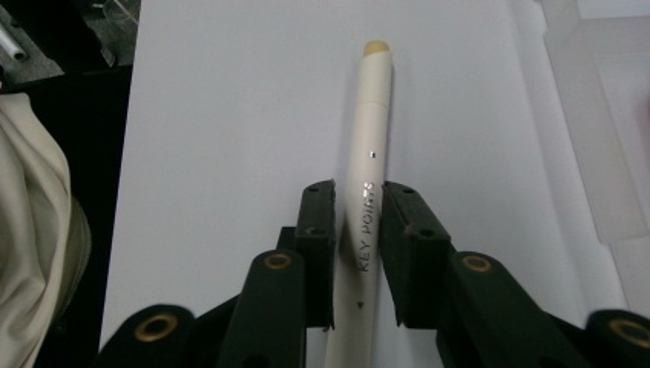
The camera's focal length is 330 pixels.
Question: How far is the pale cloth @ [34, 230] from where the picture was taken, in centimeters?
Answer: 20.6 cm

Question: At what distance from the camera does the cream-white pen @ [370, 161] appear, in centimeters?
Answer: 10.4 cm

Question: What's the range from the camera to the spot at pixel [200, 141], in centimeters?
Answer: 13.0 cm

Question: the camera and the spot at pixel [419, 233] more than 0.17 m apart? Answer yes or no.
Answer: No

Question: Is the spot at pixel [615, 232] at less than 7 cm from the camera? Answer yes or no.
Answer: No

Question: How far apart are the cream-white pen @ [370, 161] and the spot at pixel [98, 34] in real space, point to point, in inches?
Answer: 48.2 in

